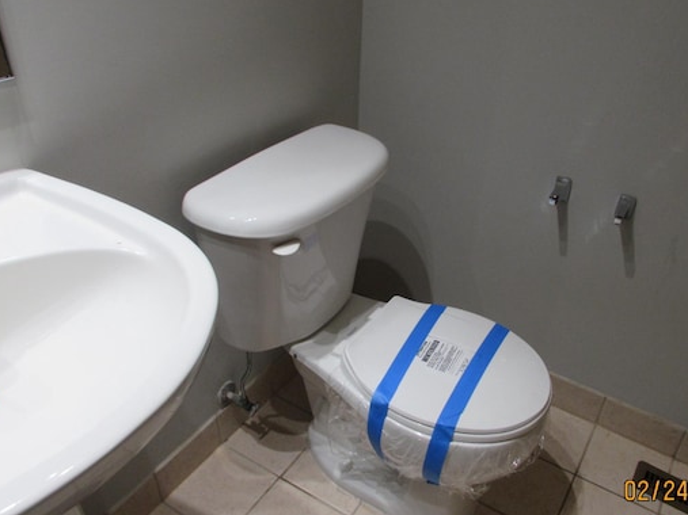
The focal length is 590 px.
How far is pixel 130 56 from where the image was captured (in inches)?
36.6

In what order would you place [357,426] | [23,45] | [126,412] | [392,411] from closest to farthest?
[126,412], [23,45], [392,411], [357,426]

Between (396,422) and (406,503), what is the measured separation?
1.09 feet

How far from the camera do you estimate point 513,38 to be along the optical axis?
1187 mm

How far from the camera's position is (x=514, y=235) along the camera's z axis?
1.39 metres

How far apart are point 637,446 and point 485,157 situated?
2.76ft

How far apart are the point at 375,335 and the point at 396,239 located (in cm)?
49

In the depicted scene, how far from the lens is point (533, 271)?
1.41 meters

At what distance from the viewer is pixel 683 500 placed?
1.34 m

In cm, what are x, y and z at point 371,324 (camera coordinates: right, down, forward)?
(6, 14, 121)

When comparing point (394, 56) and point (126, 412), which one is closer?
point (126, 412)

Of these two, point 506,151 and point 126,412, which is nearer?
point 126,412

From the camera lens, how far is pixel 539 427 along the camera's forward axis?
1.05 m

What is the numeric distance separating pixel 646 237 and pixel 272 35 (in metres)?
0.88

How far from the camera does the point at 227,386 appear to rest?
55.9 inches

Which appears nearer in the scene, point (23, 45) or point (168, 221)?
point (23, 45)

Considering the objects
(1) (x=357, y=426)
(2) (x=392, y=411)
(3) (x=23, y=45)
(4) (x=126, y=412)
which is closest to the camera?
(4) (x=126, y=412)

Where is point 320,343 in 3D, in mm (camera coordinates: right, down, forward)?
(-47, 180, 1241)

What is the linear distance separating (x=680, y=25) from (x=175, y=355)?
1.01 meters

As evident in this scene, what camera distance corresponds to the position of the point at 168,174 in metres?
1.08

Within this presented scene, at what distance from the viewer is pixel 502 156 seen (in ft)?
4.32

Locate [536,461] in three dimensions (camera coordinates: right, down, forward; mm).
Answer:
(477, 505, 1439)

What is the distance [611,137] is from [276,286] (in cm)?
73
